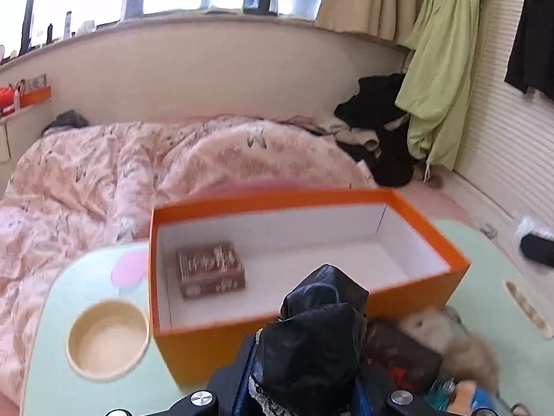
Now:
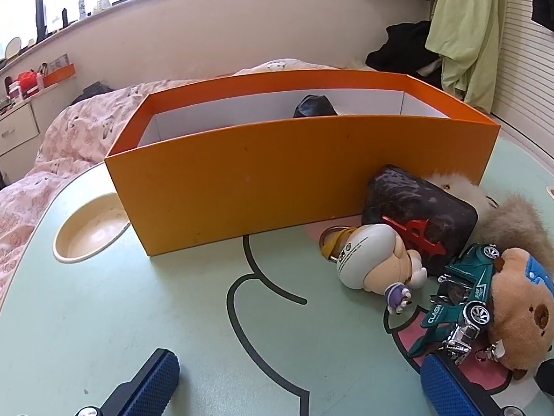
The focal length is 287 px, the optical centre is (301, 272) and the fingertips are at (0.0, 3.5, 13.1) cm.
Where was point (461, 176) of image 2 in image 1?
[431, 308]
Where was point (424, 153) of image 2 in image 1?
[406, 302]
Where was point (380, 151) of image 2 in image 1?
[373, 311]
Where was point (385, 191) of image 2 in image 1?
[376, 346]
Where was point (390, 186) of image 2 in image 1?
[379, 344]
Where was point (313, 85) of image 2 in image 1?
[309, 205]
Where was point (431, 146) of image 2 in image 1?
[412, 297]
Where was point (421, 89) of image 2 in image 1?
[404, 209]
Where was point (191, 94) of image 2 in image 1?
[195, 211]
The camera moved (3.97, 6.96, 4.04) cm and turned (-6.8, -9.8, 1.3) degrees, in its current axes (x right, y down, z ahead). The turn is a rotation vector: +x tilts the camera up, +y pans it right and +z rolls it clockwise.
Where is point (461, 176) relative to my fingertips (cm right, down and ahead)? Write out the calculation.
In image 1: (431, 308)
Lens distortion: too large to triangulate
Estimated depth ~ 17.0 cm
Right of the camera ~ 11.1 cm
Down from the camera ~ -6.7 cm
Offset = (right, down, depth) - fingertips = (11.1, -6.7, 17.0) - (0.0, 3.5, 13.1) = (11.1, -10.2, 3.9) cm
Is that point where the fingertips would close? no
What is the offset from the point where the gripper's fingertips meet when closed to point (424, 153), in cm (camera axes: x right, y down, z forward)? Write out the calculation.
In image 1: (406, 302)
Lens distortion: too large to triangulate
Estimated depth ~ 15.2 cm
Right of the camera ~ 7.5 cm
Down from the camera ~ -7.2 cm
Offset = (right, down, depth) - fingertips = (7.5, -7.2, 15.2) - (0.0, 3.5, 13.1) = (7.5, -10.7, 2.1) cm
Is that point where the fingertips would close? no
